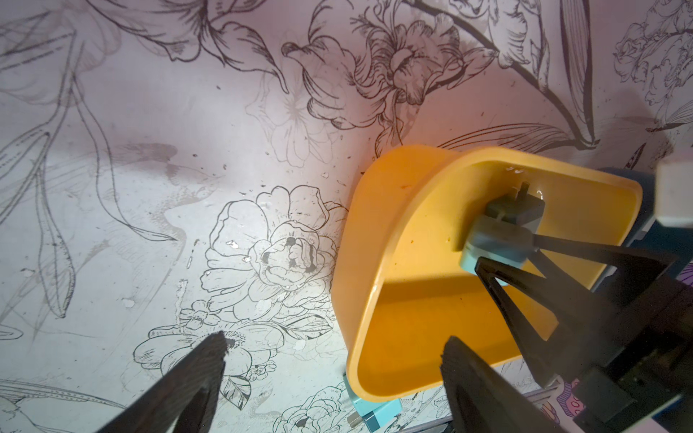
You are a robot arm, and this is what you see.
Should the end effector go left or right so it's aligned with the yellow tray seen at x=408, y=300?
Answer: right
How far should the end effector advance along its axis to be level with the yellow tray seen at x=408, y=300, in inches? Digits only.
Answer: 4.3
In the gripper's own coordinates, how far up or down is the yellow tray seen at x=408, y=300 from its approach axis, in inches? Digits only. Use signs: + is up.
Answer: -3.4
